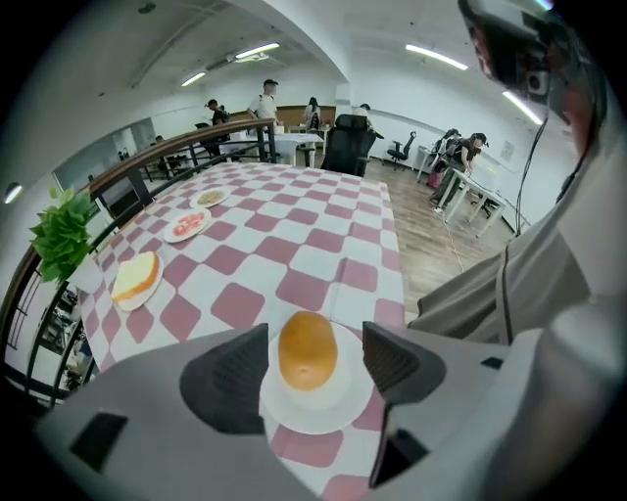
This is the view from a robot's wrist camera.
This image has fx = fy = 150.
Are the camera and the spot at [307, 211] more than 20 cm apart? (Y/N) Y
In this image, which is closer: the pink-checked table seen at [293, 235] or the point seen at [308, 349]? The point seen at [308, 349]
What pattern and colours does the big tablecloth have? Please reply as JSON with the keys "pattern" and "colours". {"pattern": "checked", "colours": ["pink", "white"]}
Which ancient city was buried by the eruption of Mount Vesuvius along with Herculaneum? Pompeii
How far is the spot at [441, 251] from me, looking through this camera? About 140.6 cm
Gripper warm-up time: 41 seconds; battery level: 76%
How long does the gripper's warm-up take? 41 seconds
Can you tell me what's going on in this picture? A robot gripper is positioned over a plate holding a rounded golden-brown item on a table with other plates of food, while people stand and work in the room behind.
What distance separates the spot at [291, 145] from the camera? About 147.9 cm
